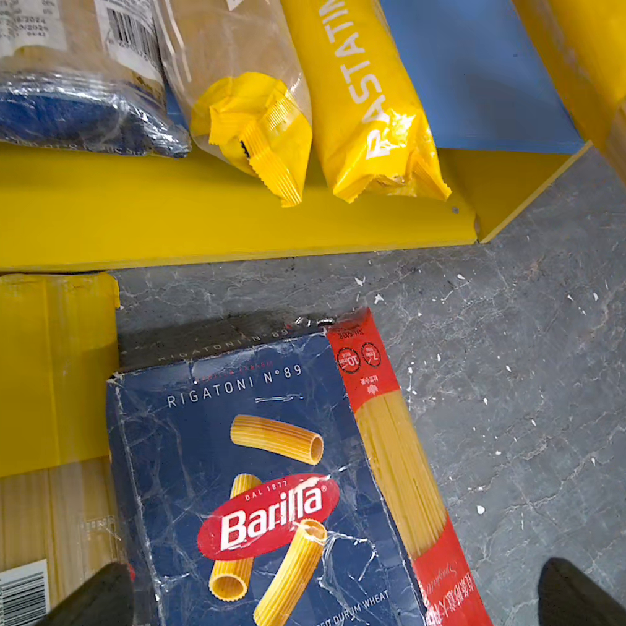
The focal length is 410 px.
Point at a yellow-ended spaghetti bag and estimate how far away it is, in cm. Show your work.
Position in the image: (232, 68)
Edge pixels: (185, 116), (304, 77)
Apparent size = sqrt((304 - 185)**2 + (116 - 77)**2) = 125 px
Actual size ~ 5.8 cm
Depth = focal length * actual size / apparent size = 410 * 5.8 / 125 = 19.0 cm
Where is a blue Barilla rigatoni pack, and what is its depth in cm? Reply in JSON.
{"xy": [282, 609], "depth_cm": 23.4}
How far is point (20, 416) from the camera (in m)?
0.25
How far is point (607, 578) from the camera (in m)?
0.39
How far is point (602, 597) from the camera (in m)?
0.08
